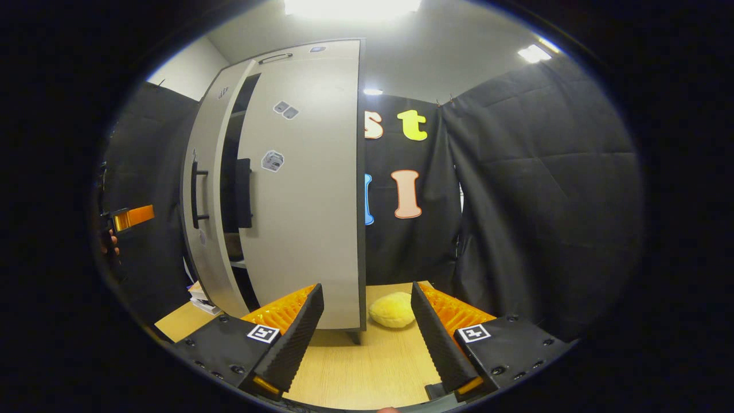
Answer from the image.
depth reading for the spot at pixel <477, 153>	793 millimeters
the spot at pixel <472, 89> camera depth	712 millimeters
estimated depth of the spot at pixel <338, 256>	326 millimeters
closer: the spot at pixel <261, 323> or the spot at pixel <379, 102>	The spot at pixel <261, 323>
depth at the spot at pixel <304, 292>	128 millimeters
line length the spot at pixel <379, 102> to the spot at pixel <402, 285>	1285 millimeters
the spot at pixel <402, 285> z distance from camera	878 millimeters
